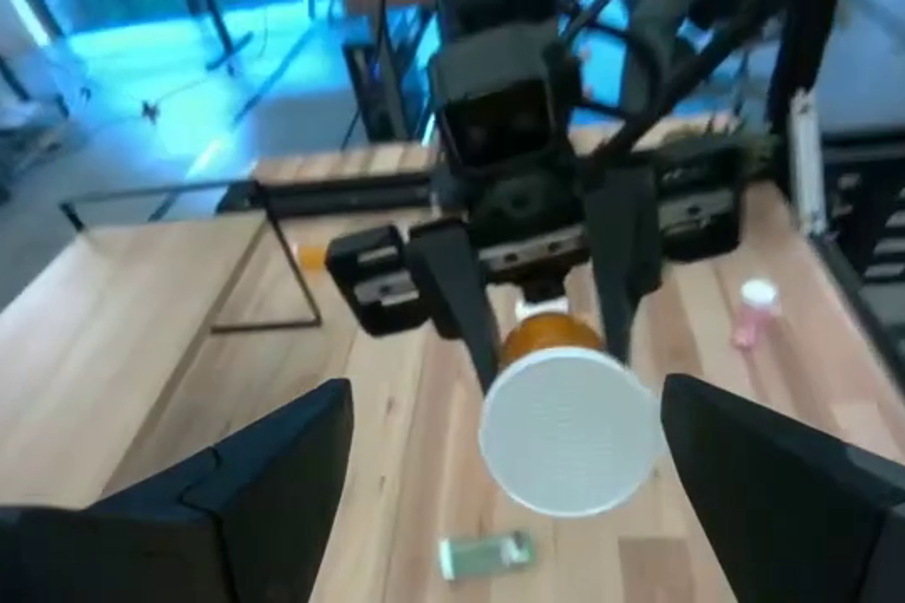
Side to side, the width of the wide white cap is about 4.4 cm.
